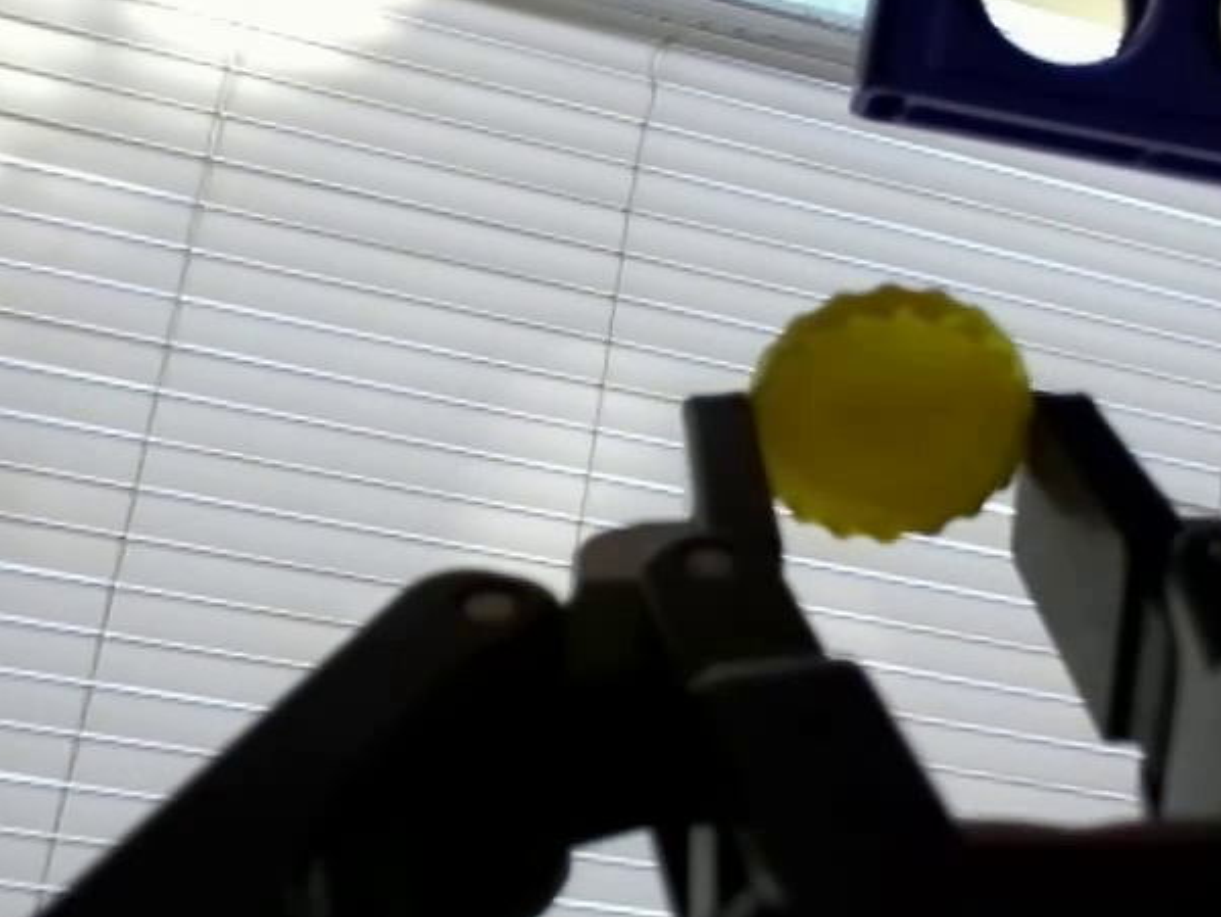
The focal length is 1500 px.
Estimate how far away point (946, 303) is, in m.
0.160
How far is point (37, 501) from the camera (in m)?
0.636
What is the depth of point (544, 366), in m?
0.688
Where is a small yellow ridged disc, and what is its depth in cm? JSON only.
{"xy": [887, 393], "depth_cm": 16.0}
